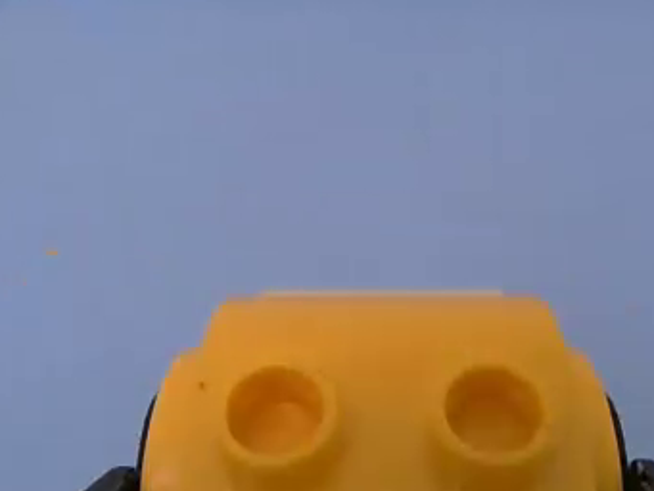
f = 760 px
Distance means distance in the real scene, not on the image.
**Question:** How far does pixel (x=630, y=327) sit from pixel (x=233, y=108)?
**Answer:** approx 0.112 meters

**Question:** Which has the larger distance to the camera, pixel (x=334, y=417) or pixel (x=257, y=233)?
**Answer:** Pixel (x=257, y=233), it's more distant.

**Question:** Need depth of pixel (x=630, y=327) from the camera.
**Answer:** It's roughly 0.171 meters from the lens.

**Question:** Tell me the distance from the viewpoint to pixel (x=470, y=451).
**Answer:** I'd say 0.076 meters.

